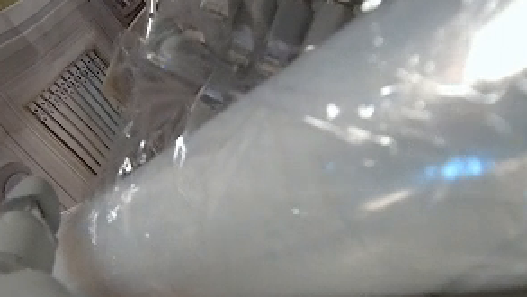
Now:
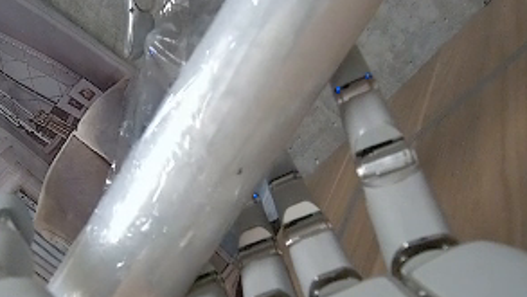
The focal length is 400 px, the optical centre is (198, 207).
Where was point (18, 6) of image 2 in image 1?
out of view
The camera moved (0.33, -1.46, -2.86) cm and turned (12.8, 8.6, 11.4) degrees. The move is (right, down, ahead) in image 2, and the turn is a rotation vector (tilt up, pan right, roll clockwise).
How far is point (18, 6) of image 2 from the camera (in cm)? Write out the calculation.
In image 1: out of view, so can't triangulate
Depth by eye: about 83.8 cm
